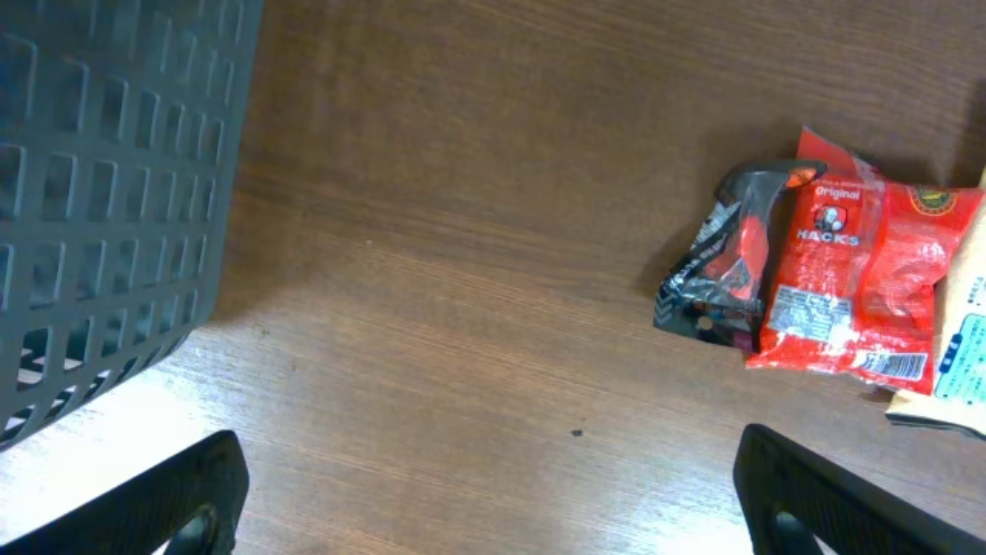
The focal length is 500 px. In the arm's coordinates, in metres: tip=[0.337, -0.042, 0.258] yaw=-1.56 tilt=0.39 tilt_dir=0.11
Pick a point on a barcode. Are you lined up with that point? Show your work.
Barcode: at (895, 364)
Spot straight below the gripper: (509, 301)
Gap right in the picture ≈ 0.253 m
Gap up in the picture ≈ -0.034 m
Picture right, in the arm's axes = (cos(yaw), sin(yaw)) = (cos(-1.56), sin(-1.56)) = (0.011, -1.000)
Picture up, in the arm's axes = (-sin(yaw), cos(yaw)) = (1.000, 0.011)
Move = gap right · picture right + gap up · picture up = 0.253 · (0.011, -1.000) + (-0.034) · (1.000, 0.011) = (-0.031, -0.253) m
New position = tip + move = (0.337, -0.042) + (-0.031, -0.253) = (0.306, -0.295) m
Distance to move = √((-0.031)² + (-0.253)²) = 0.255 m
Lined up (within 0.02 m)? 0.255 ≥ 0.02, so no
